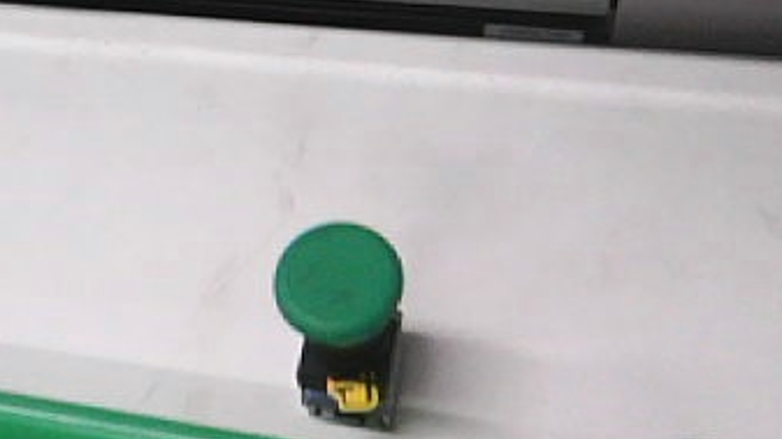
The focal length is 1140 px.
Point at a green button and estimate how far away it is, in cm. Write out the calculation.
Location: (339, 277)
Endpoints: (274, 284), (402, 284)
Apparent size = 402 - 274 = 128 px
True size ~ 3.7 cm
Distance = focal length * true size / apparent size = 1140 * 3.7 / 128 = 33.0 cm
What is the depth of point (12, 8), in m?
0.507
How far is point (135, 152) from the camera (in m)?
0.459
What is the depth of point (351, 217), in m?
0.431
